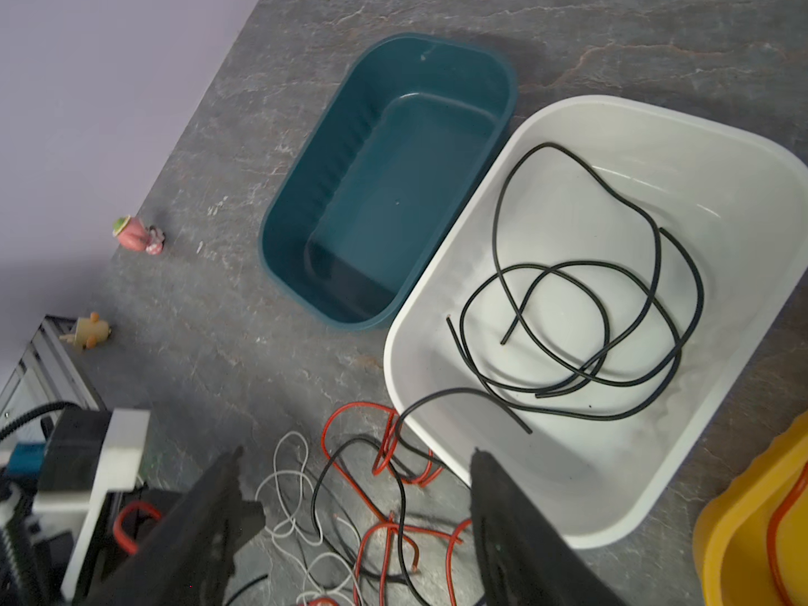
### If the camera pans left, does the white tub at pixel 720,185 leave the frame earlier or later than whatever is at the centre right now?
earlier

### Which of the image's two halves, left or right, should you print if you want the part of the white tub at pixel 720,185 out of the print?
left

